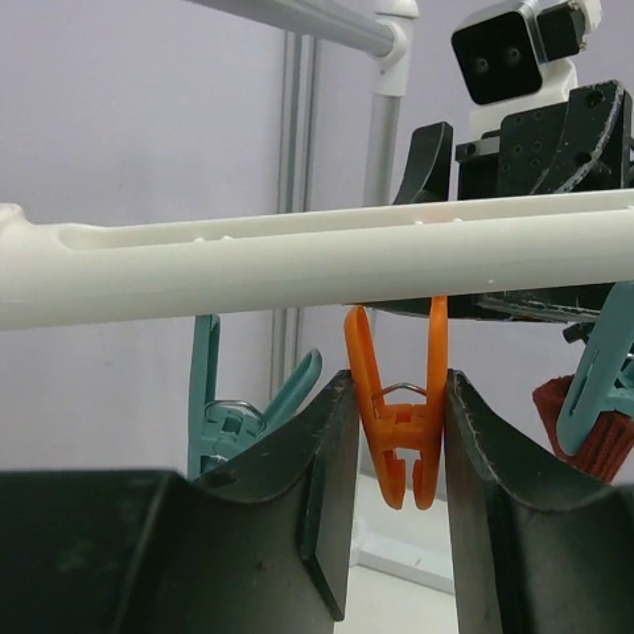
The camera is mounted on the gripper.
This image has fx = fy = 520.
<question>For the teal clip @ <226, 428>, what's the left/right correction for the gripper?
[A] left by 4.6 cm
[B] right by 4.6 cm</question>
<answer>A</answer>
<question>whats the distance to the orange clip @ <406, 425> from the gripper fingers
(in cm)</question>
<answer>2.5 cm</answer>
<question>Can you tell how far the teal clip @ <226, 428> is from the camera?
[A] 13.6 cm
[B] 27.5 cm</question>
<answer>A</answer>
